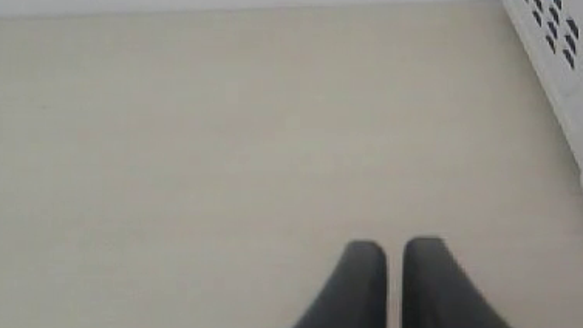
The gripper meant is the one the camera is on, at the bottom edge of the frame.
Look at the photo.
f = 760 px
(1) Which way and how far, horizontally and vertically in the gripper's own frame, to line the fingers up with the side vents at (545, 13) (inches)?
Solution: It's 3.6 in to the right and 1.3 in down.
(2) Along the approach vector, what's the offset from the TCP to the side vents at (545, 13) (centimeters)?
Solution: That'd be 37.0 cm.
